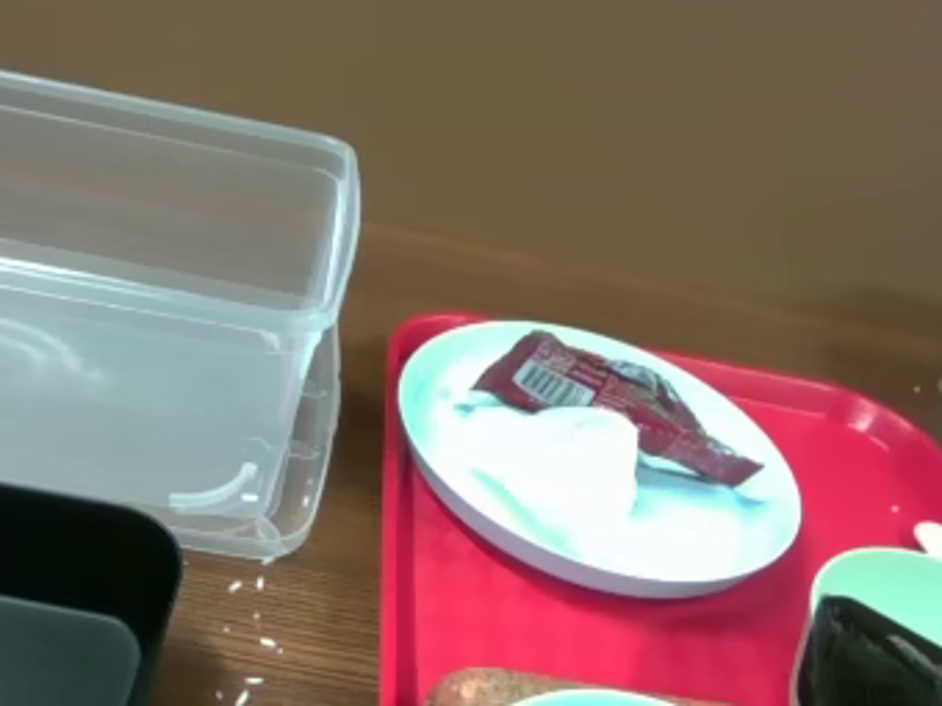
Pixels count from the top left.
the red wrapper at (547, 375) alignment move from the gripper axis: 3 inches right; 5 inches down
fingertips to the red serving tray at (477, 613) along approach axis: 7 inches
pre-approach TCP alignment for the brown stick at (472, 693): 1 inch to the right / 6 inches down
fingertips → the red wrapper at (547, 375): 12 inches
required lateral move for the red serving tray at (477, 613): right
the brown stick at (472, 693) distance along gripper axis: 5 inches
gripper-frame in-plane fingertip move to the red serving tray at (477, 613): 2 inches right; 7 inches down
